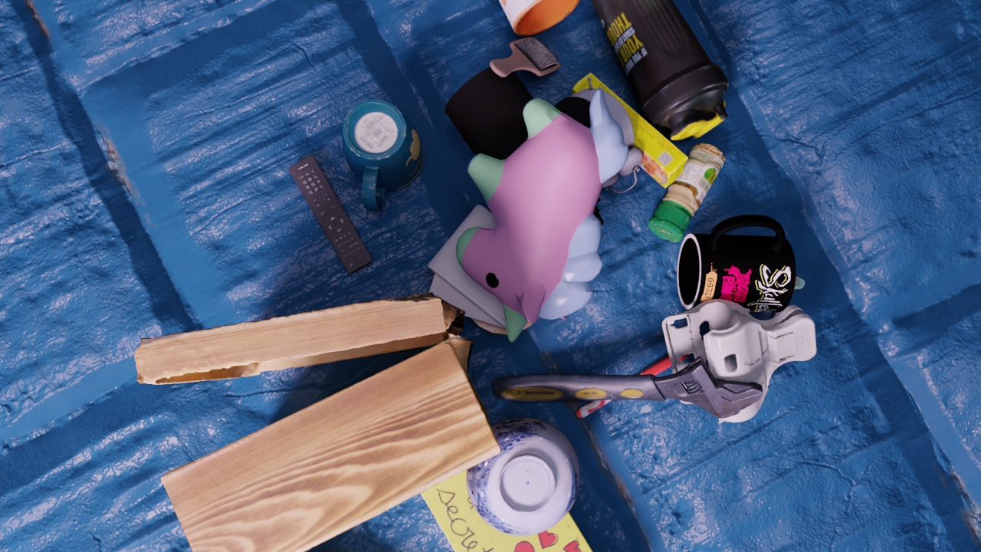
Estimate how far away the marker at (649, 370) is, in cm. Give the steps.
Edge pixels: (577, 417), (683, 355)
Physical size across the view ≈ 13.5 cm
Size in the image = √((683 - 577)² + (417 - 355)²) = 123 px
Focal length ≈ 700 px
Depth = focal length × physical size / size in the image = 700 × 13.5 / 123 = 76.8 cm
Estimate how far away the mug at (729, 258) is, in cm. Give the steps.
Edge pixels: (677, 265), (796, 265)
Physical size across the view ≈ 12.5 cm
Size in the image = 796 - 677 = 119 px
Depth = focal length × physical size / size in the image = 700 × 12.5 / 119 = 73.5 cm
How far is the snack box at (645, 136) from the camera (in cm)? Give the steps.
Edge pixels: (576, 82), (679, 175)
Physical size across the view ≈ 15.2 cm
Size in the image = √((679 - 576)² + (175 - 82)²) = 139 px
Depth = focal length × physical size / size in the image = 700 × 15.2 / 139 = 76.5 cm
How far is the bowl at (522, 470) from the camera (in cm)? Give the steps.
Edge pixels: (522, 417), (522, 536)
Physical size across the view ≈ 11.3 cm
Size in the image = 536 - 417 = 119 px
Depth = focal length × physical size / size in the image = 700 × 11.3 / 119 = 66.5 cm
